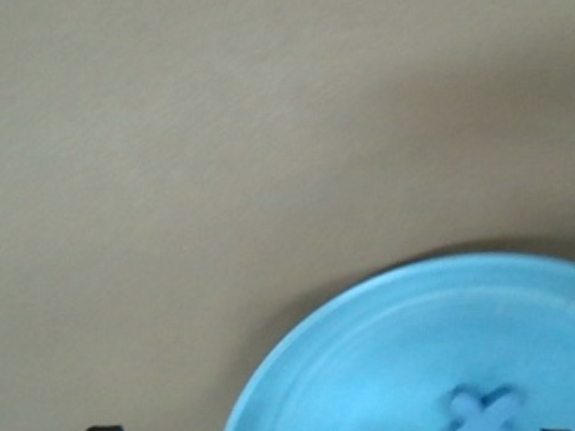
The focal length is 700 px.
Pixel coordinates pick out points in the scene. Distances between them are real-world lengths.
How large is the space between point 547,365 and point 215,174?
0.14 m

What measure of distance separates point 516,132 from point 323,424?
0.429 ft

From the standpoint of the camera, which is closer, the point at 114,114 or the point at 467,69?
the point at 467,69

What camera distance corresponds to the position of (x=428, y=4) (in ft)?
0.78

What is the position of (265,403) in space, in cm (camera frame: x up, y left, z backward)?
(-6.8, 0.7, -25.9)

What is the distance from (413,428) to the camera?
0.26 m

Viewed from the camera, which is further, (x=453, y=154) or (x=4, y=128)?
(x=4, y=128)

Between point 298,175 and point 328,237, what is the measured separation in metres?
0.03

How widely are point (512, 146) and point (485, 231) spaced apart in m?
0.03

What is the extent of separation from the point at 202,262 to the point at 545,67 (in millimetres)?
145

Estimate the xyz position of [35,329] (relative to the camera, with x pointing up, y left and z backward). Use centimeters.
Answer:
(-4.5, 9.9, -29.1)

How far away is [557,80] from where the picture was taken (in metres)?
0.23

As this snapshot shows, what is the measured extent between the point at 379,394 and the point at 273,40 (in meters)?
0.14

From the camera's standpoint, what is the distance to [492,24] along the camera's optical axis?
0.23 meters

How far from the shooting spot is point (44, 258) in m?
0.28

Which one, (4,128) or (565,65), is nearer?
(565,65)

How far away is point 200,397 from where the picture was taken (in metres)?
0.28

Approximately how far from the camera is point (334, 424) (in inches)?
10.49

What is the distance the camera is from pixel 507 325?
24.6 cm

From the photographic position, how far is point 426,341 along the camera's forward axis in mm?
254

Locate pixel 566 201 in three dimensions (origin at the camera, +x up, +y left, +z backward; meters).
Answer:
(0.005, -0.100, -0.240)
